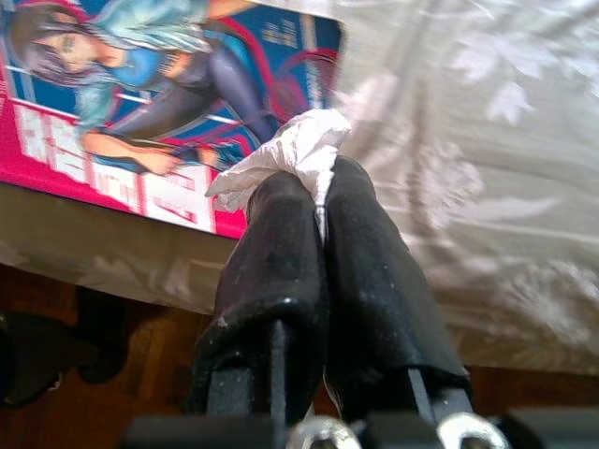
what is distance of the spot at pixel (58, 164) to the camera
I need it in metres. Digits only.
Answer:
0.236
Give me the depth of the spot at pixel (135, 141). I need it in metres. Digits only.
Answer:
0.237
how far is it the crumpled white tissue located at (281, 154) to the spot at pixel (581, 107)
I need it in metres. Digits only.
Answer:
0.281
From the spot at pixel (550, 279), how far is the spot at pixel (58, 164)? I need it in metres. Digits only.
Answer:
0.354
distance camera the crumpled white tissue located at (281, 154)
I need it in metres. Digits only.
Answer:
0.088
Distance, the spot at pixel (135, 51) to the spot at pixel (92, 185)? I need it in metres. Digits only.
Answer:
0.089
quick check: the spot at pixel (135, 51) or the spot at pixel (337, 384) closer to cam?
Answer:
spot at pixel (337, 384)
